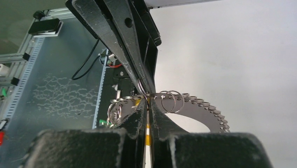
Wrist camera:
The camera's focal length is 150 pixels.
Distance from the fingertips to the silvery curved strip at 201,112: sixty-two millimetres.
